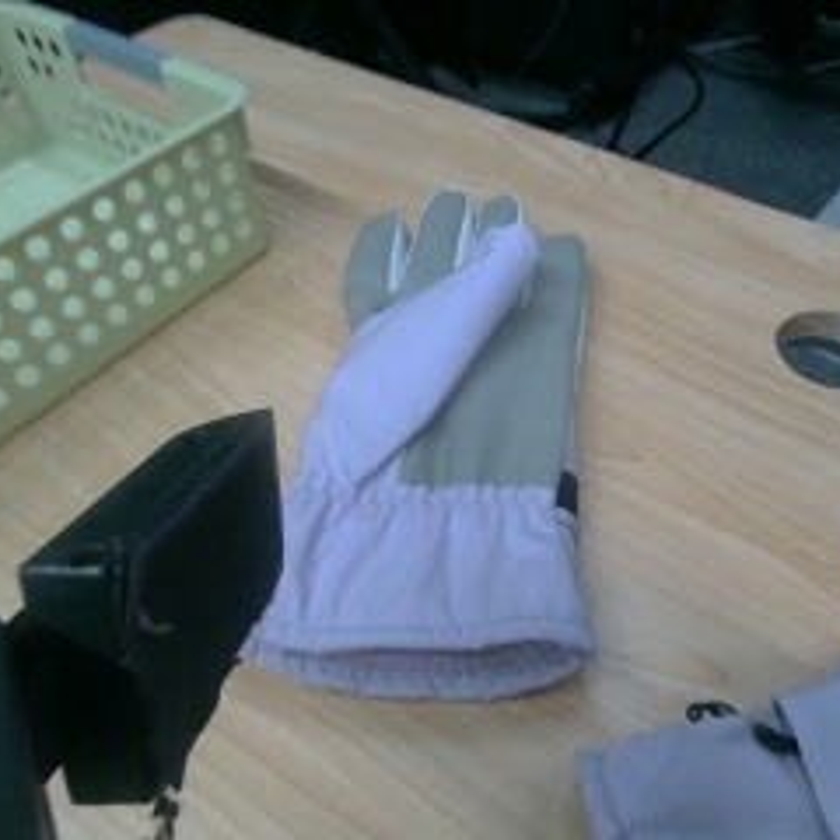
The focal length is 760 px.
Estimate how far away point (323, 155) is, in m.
0.452
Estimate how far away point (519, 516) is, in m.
0.255
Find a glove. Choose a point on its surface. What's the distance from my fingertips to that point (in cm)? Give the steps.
Where the fingertips would meet: at (563, 463), depth ≈ 11.2 cm
Glove: at (425, 607), depth ≈ 23.0 cm
Forward = object depth - fingertip depth = 23.0 - 11.2 = 11.8 cm
Right of the fingertips ≈ -3.2 cm
Down from the fingertips ≈ 5.0 cm
Distance = sqrt(forward^2 + right^2 + down^2) = sqrt(11.8^2 + (-3.2)^2 + 5.0^2) = 13.2 cm
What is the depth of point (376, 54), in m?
1.449
